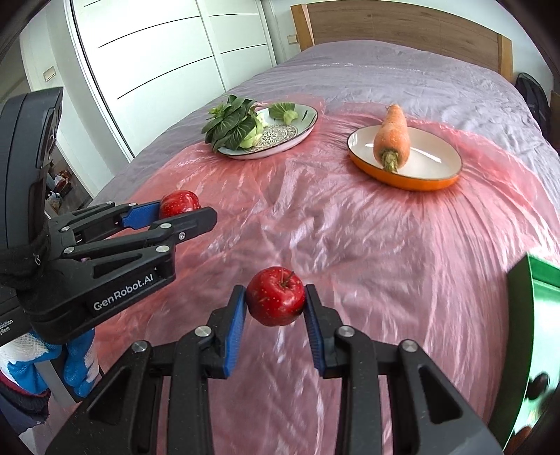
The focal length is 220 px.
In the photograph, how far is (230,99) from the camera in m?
0.323

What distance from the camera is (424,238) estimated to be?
0.161 m

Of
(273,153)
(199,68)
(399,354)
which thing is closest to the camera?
(399,354)

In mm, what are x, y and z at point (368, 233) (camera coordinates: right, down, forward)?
(86, -1, 183)

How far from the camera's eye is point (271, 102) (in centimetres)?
45.1

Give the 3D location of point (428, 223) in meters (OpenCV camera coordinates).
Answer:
(0.150, -0.011, 0.170)

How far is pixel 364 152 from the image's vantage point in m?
0.257

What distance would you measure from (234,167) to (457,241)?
29.6 centimetres

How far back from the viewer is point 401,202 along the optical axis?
7.77 inches

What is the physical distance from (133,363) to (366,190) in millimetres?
245

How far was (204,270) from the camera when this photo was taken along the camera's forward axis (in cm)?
19.6

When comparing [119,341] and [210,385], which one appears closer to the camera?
[210,385]

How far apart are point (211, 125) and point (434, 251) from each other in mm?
355

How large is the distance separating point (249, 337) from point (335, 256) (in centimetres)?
9.6

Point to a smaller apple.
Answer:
(275, 296)

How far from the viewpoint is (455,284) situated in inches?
4.92

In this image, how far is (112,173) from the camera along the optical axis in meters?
1.154

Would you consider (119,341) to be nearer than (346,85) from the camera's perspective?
Yes
